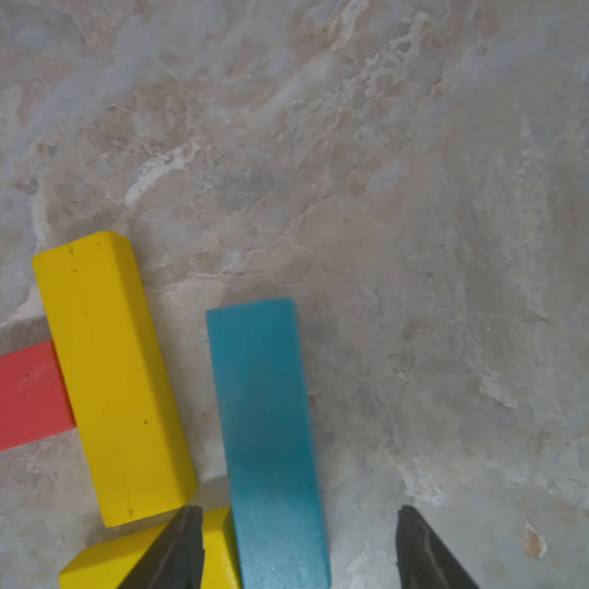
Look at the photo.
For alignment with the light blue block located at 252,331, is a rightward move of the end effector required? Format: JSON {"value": false}
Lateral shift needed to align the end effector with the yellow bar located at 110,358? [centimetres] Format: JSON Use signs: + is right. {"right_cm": -6.5}
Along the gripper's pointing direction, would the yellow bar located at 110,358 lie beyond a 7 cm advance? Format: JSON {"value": false}
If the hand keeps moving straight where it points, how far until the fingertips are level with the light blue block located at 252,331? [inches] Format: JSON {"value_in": 1.6}
